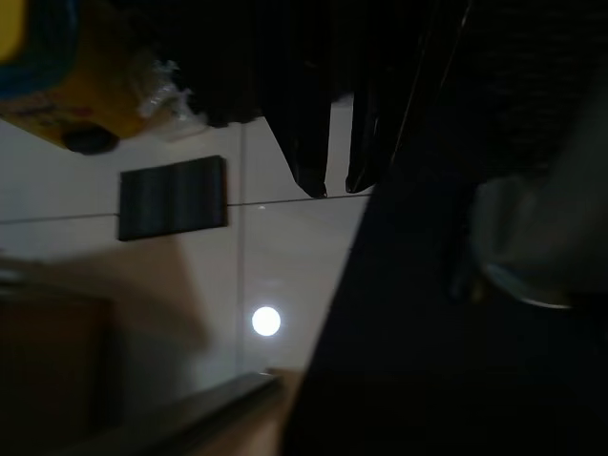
**Question:** how far between the surface at (190, 122) and the surface at (30, 224)
No need to be exact. Tell me briefly.
**Answer:** Straight line: 498 millimetres.

**Question:** Would you say the surface at (30, 224) lies more than 620 millimetres from where the camera is?
**Answer:** Yes

**Question:** Report the point-to-point distance between the surface at (118, 297) and the surface at (168, 340). No need to be exact. Answer in a sentence.
**Answer:** I'd say 158 millimetres.

**Question:** closer to camera: the surface at (118, 297) or the surface at (308, 355)? Tell me briefly.
**Answer:** The surface at (308, 355), by the look of it.

**Question:** What's the z-distance of the surface at (168, 340) from the camera? No need to be exact. Tell me briefly.
**Answer:** Depth: 811 millimetres.

**Question:** Find the depth of the surface at (123, 127). No need to be exact. Tell me briefly.
**Answer:** 849 millimetres from the camera.

**Question:** Find the distance between the surface at (123, 127) and the surface at (308, 355). No need to be exact. Tell me briefly.
**Answer:** Roughly 639 millimetres in a straight line.

**Question:** is the camera less than 640 millimetres away from the surface at (190, 122)
**Answer:** No

